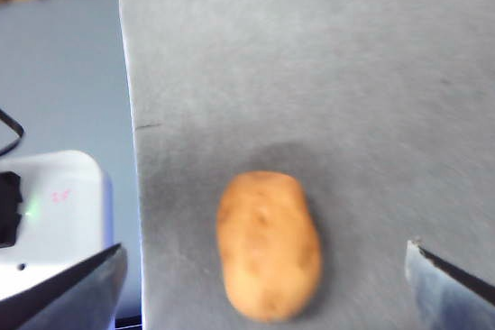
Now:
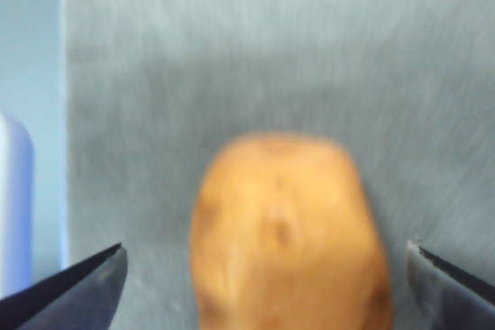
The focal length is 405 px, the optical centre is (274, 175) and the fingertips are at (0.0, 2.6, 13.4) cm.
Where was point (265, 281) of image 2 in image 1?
[255, 245]
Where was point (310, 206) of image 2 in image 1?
[276, 205]
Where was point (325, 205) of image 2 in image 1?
[284, 205]
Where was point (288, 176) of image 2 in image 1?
[265, 190]
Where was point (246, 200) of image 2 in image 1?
[244, 203]
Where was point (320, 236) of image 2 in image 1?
[281, 222]
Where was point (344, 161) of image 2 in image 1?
[294, 184]
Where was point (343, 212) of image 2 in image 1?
[293, 209]
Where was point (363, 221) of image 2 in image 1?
[304, 214]
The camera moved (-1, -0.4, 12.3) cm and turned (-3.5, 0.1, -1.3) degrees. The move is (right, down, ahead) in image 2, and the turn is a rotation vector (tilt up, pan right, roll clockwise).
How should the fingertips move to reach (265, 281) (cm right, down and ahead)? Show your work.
Match in image 1: (255, 245)
Lens distortion: small
Corrected for the turn = (255, 245) rotated by (3.5, -0.1, 1.3) degrees = (253, 219)
Disparity in y = 219 − 281 = -62 px
Pixels from centre = 219 − 175 = 44 px
Depth = (focal length × move down − pixels from centre × move ahead) / disparity = (405 × (-0.4) − 44 × 12.3) / (-62) = (-162 − 541.2) / (-62) = -703.2 / (-62) = 11.3 cm
Right of the camera = (x − centre x) × depth / focal length = (265 − 274) × 11.3 / 405 = -0.3 cm
Down from the camera = (y − centre y) × depth / focal length = (281 − 175) × 11.3 / 405 = 3.0 cm
Offset = (right, down, depth) − fingertips = (-0.3, 3.0, 11.3) − (0.0, 2.6, 13.4) = (-0.3, 0.4, -2.1) cm
Between the fingers? yes
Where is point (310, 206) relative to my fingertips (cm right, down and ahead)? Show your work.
Match in image 1: (276, 205)
Lens distortion: small
Corrected for the turn = (276, 205) rotated by (3.5, -0.1, 1.3) degrees = (275, 180)
Disparity in x = 275 − 310 = -35 px
Pixels from centre = 275 − 274 = 1 px
Depth = (focal length × move right − pixels from centre × move ahead) / disparity = (405 × (-1) − 1 × 12.3) / (-35) = (-405 − 12.3) / (-35) = -417.3 / (-35) = 11.9 cm
Right of the camera = (x − centre x) × depth / focal length = (310 − 274) × 11.9 / 405 = 1.1 cm
Down from the camera = (y − centre y) × depth / focal length = (206 − 175) × 11.9 / 405 = 0.9 cm
Offset = (right, down, depth) − fingertips = (1.1, 0.9, 11.9) − (0.0, 2.6, 13.4) = (1.1, -1.7, -1.5) cm
Between the fingers? no
